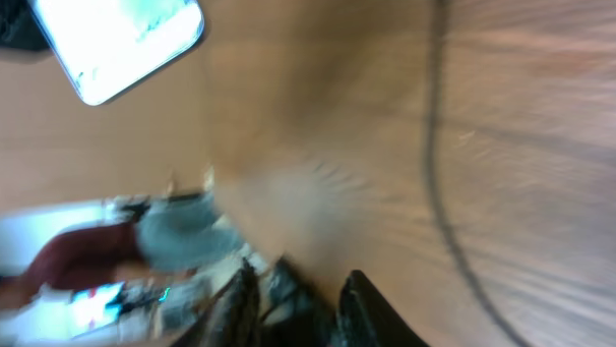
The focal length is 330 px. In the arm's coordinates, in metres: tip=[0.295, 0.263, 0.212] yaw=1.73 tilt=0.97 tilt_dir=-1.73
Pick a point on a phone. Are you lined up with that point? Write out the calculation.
Phone: at (119, 26)
Going straight down, the gripper lands at: (574, 184)
Offset right in the picture: about -0.119 m
Offset up in the picture: about 0.089 m
Picture right, in the arm's axes = (cos(yaw), sin(yaw)) = (cos(1.73), sin(1.73)) = (-0.159, 0.987)
Picture up, in the arm's axes = (-sin(yaw), cos(yaw)) = (-0.987, -0.159)
Move = offset right * picture right + offset up * picture up = -0.119 * (-0.159, 0.987) + 0.089 * (-0.987, -0.159) = (-0.069, -0.132) m
Target = tip + move = (0.295, 0.263) + (-0.069, -0.132) = (0.226, 0.131) m
Length of the move = sqrt((-0.069)^2 + (-0.132)^2) = 0.149 m
Lined up (within 0.02 m)? 0.149 >= 0.02, so no
